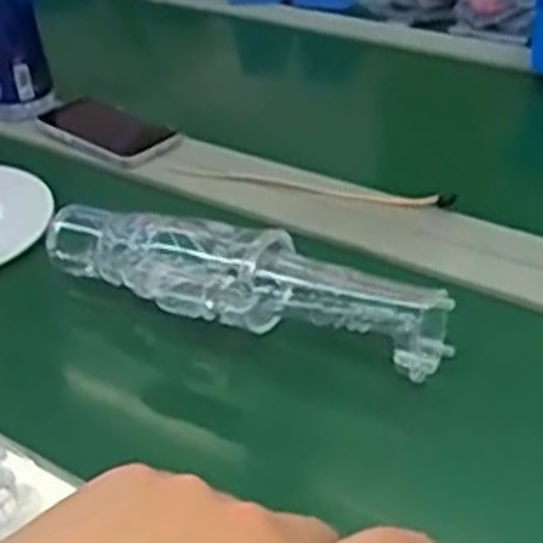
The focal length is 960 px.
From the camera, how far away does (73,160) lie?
0.913m

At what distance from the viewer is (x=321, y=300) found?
2.092ft

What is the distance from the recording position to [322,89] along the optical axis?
1.409 meters

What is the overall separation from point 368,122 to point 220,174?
2.090ft

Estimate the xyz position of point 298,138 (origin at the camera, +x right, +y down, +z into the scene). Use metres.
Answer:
(0.042, -0.207, 1.509)

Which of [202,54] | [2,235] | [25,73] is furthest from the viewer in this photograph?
[202,54]

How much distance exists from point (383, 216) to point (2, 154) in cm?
43.1

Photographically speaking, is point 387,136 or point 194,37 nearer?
point 194,37

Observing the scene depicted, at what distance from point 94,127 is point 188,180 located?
0.681 feet

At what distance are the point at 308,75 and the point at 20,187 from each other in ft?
2.090

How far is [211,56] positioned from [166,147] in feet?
1.537

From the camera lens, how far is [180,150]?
0.911 meters

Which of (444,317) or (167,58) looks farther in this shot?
(167,58)

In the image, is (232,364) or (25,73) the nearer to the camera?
(232,364)

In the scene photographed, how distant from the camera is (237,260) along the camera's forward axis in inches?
25.40

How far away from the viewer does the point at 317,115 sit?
145.7cm

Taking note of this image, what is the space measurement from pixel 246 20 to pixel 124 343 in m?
0.686

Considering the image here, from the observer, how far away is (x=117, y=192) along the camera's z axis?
0.863 m

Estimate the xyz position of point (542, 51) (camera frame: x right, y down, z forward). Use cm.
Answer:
(27.4, -22.3, 100.1)

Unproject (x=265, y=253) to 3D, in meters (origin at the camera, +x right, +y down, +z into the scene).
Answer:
(-0.004, -0.013, 0.668)

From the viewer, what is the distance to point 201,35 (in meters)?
1.314

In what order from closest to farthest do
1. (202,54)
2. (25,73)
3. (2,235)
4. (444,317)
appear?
(444,317) < (2,235) < (25,73) < (202,54)

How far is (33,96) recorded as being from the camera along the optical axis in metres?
0.973
